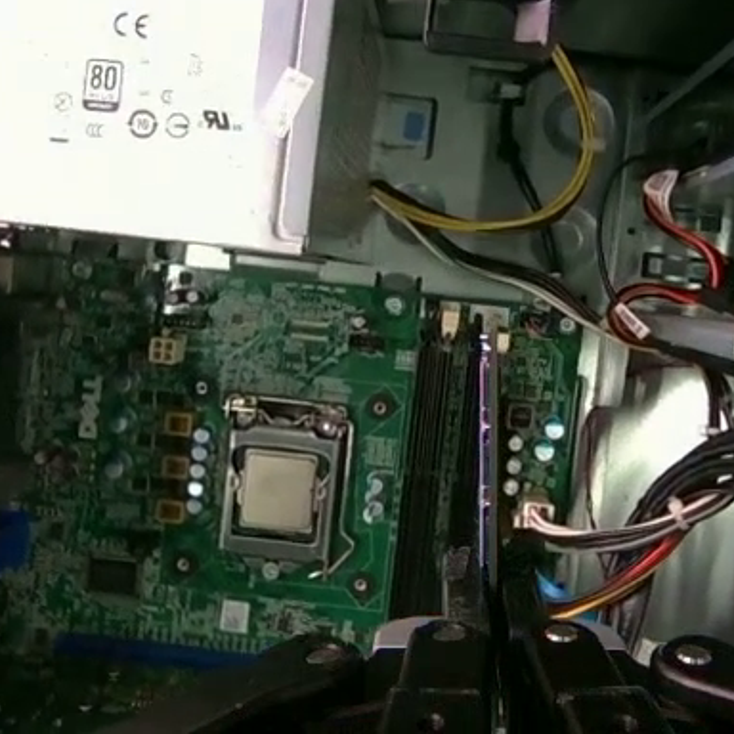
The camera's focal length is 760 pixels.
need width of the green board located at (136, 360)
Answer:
0.156 m
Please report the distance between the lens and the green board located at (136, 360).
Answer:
0.311 m
